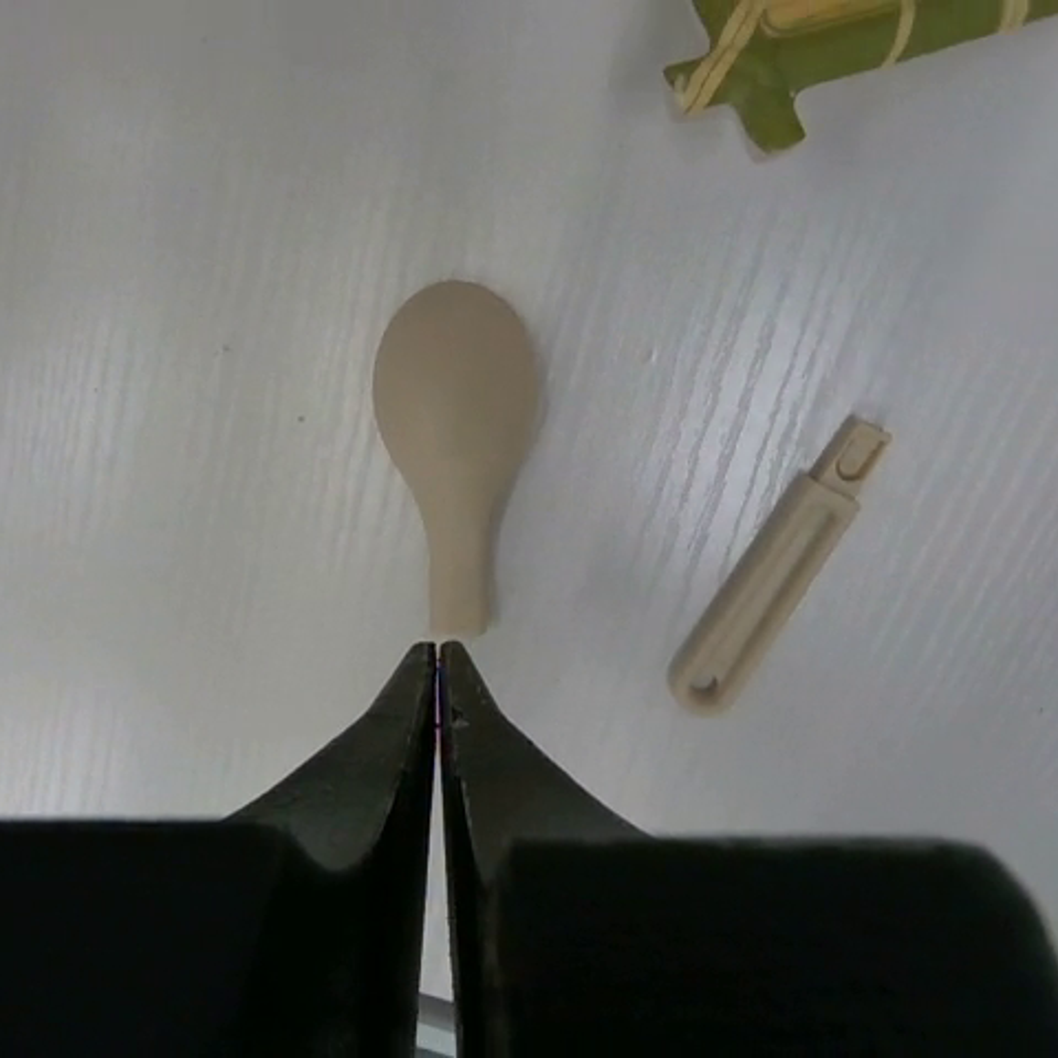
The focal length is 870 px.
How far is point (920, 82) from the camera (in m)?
0.15
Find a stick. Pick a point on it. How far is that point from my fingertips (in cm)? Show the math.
Where the fingertips would meet: at (432, 653), depth ≈ 14.9 cm
Stick: at (776, 578), depth ≈ 18.7 cm
Forward = object depth - fingertip depth = 18.7 - 14.9 = 3.8 cm
Right of the fingertips ≈ 7.4 cm
Down from the fingertips ≈ -1.1 cm
Total distance = sqrt(forward^2 + right^2 + down^2) = sqrt(3.8^2 + 7.4^2 + (-1.1)^2) = 8.4 cm
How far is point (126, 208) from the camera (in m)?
0.18
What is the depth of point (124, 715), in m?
0.22
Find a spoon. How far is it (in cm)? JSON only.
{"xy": [455, 439], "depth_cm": 18.3}
